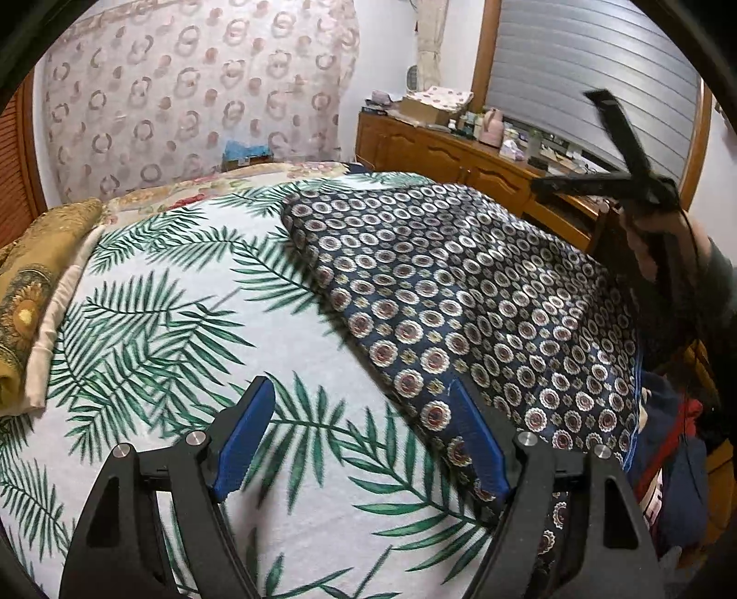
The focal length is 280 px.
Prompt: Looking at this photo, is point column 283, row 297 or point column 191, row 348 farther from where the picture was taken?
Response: point column 283, row 297

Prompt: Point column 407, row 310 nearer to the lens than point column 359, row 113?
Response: yes

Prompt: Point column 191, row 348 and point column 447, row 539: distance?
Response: 7.4 inches

